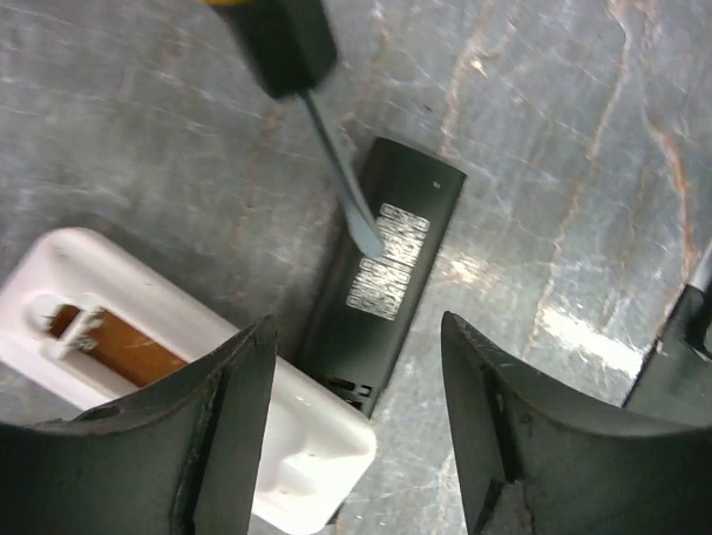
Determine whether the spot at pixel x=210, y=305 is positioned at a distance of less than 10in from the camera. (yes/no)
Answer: yes
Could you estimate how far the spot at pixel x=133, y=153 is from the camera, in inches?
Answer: Looks like 6.3in.
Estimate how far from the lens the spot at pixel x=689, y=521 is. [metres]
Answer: Roughly 0.041m.
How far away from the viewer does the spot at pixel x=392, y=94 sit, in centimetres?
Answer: Looks like 17.9cm.
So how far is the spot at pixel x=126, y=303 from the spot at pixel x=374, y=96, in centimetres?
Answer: Close to 11.6cm.
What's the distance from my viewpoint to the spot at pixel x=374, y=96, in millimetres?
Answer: Close to 178mm.
